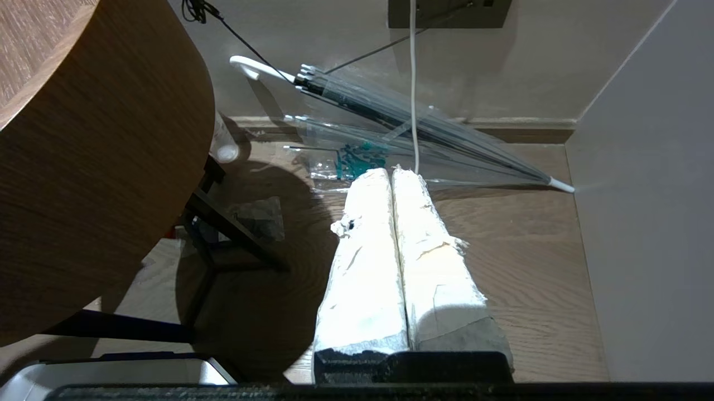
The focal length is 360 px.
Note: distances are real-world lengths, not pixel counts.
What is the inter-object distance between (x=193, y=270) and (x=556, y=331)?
28.75 inches

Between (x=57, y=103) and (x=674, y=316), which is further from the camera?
(x=674, y=316)

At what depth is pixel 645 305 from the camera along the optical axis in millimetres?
542

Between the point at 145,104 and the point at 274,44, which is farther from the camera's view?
the point at 274,44

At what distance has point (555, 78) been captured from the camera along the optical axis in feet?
2.115

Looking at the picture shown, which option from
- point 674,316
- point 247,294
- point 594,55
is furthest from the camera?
point 247,294

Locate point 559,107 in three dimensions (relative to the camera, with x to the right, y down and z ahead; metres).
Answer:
(0.408, -0.195, 0.721)

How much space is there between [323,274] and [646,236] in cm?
55.8

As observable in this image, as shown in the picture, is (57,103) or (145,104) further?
(145,104)

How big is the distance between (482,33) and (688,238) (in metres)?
0.404

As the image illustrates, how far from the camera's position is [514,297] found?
2.284 feet

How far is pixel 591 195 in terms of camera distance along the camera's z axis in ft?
2.279

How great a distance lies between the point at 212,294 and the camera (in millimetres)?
737

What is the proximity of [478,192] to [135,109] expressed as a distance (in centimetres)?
68.0

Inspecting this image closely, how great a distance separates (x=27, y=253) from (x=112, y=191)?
0.196 feet

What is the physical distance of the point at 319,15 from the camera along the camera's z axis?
0.548m

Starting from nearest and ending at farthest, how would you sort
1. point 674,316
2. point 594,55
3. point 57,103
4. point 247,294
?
point 57,103 < point 674,316 < point 594,55 < point 247,294

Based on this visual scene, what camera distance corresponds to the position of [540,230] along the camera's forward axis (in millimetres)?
742

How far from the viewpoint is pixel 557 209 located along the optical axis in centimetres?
75.6

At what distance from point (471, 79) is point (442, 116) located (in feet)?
0.274

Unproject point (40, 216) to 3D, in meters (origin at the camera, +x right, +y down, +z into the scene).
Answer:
(-0.193, 0.008, 0.217)

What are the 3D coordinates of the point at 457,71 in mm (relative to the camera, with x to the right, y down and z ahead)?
(179, -239, 643)

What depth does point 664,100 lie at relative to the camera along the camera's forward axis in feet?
1.666
